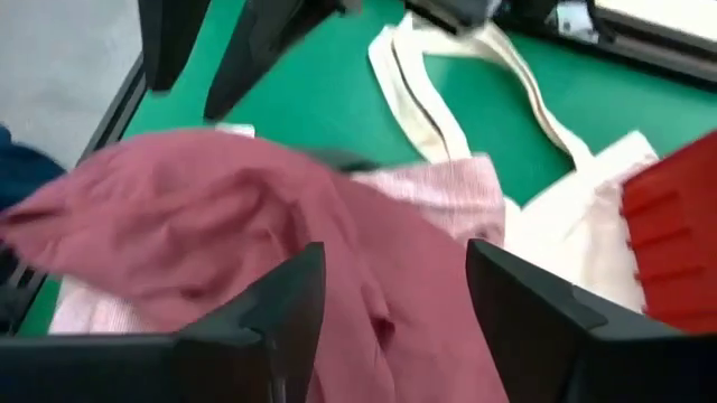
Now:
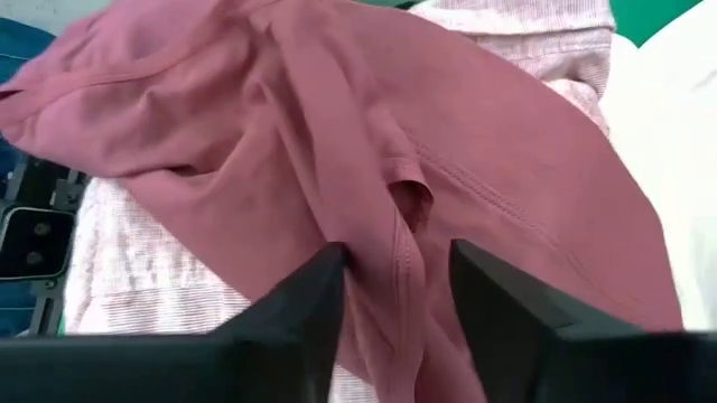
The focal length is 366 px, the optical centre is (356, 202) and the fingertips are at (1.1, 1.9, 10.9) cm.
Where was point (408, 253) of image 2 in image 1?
[383, 373]
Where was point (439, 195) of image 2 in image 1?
[399, 327]
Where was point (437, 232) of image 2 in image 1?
[397, 356]
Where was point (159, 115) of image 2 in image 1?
[176, 247]
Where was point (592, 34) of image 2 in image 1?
[493, 211]
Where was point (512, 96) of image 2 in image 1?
[443, 254]
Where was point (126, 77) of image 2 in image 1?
[149, 213]
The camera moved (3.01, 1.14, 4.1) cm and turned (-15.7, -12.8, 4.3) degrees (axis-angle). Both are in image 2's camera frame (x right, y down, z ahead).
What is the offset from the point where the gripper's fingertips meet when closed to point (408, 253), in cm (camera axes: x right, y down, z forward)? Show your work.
Match in image 1: (383, 373)
Lens distortion: small
Corrected for the turn = (383, 373) rotated by (15.7, 12.8, -4.3) degrees = (471, 261)
Disparity in x = 471 − 408 = 63 px
Pixels from centre = 471 − 356 = 115 px
Depth = (focal length × move right − pixels from centre × move ahead) ÷ disparity = (366 × 3.01 − 115 × 4.1) ÷ 63 = (1101.66 − 471.5) ÷ 63 = 630.16 ÷ 63 = 10.0 cm
Right of the camera = (x − centre x) × depth ÷ focal length = (408 − 356) × 10.0 ÷ 366 = 1.4 cm
Down from the camera = (y − centre y) × depth ÷ focal length = (253 − 202) × 10.0 ÷ 366 = 1.4 cm
From the fingertips = (right, down, depth) − fingertips = (1.4, 1.4, 10.0) − (1.1, 1.9, 10.9) = (0.3, -0.5, -0.9) cm
Would the fingertips close on that exact spot? yes
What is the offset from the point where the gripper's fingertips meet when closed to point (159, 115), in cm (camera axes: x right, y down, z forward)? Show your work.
Match in image 1: (176, 247)
Lens distortion: small
Corrected for the turn = (176, 247) rotated by (15.7, 12.8, -4.3) degrees = (269, 156)
Disparity in x = 269 − 159 = 110 px
Pixels from centre = 269 − 356 = -87 px
Depth = (focal length × move right − pixels from centre × move ahead) ÷ disparity = (366 × 3.01 − (-87) × 4.1) ÷ 110 = (1101.66 − (-356.7)) ÷ 110 = 1458.36 ÷ 110 = 13.3 cm
Right of the camera = (x − centre x) × depth ÷ focal length = (159 − 356) × 13.3 ÷ 366 = -7.2 cm
Down from the camera = (y − centre y) × depth ÷ focal length = (115 − 202) × 13.3 ÷ 366 = -3.2 cm
From the fingertips = (right, down, depth) − fingertips = (-7.2, -3.2, 13.3) − (1.1, 1.9, 10.9) = (-8.3, -5.1, 2.4) cm
Would the fingertips close on that exact spot? no
